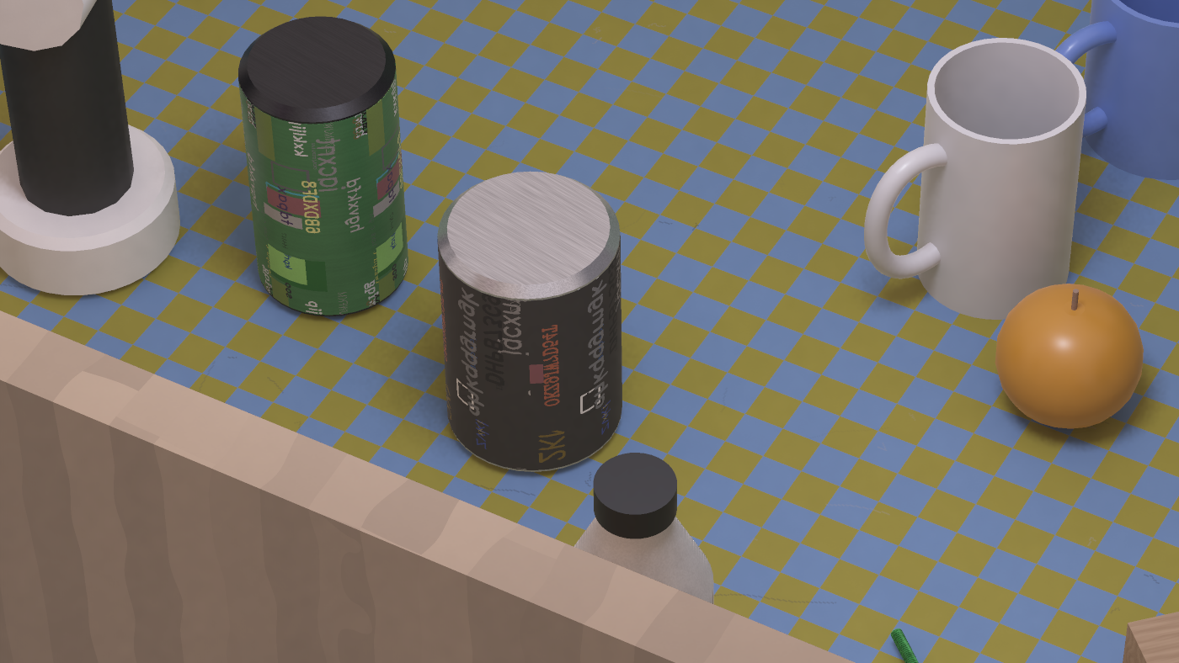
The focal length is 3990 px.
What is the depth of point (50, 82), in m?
1.671
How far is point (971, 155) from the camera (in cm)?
166.0
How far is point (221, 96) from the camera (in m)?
1.832
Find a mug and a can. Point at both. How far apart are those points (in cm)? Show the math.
Mug: pixel (989, 178), depth: about 166.6 cm
Can: pixel (531, 320), depth: about 159.5 cm
Offset in the image plane: about 19.9 cm
Depth offset = 166.6 - 159.5 = 7.1 cm
Distance = sqrt(offset in the image plane^2 + depth offset^2) = sqrt(19.9^2 + 7.1^2) = 21.1 cm
